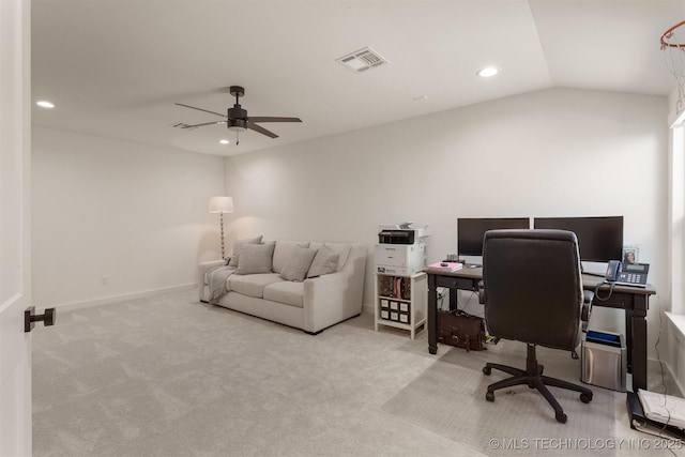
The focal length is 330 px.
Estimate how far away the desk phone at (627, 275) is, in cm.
236.9
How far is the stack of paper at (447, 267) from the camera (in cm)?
306.1
